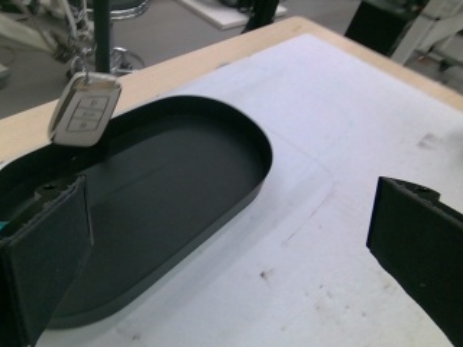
If the image is split into two equal columns numbered 0 and 1 from the left, which holds the fob, column 1 or column 0?
Answer:
column 0
Sweeping sideways from the photo's centre, which direction gets you to the edge without ever passing the fob, left or right?
Answer:
right
